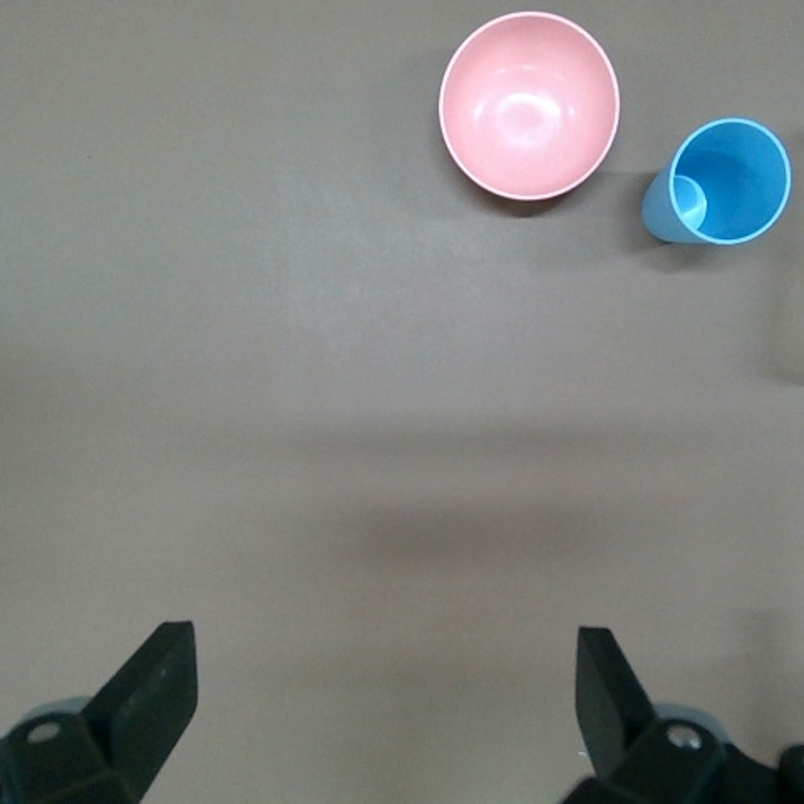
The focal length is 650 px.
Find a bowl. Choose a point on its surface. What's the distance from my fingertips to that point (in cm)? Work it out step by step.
Where the fingertips would meet: pixel (392, 640), depth: about 16.4 cm
Bowl: pixel (528, 101), depth: about 52.0 cm
Forward = object depth - fingertip depth = 52.0 - 16.4 = 35.6 cm
Right of the fingertips: about 8.6 cm
Down from the fingertips: about -30.4 cm
Straight-line distance = sqrt(forward^2 + right^2 + down^2) = sqrt(35.6^2 + 8.6^2 + (-30.4)^2) = 47.6 cm
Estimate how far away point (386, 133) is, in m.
0.536
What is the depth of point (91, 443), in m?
0.568
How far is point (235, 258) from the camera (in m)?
0.549
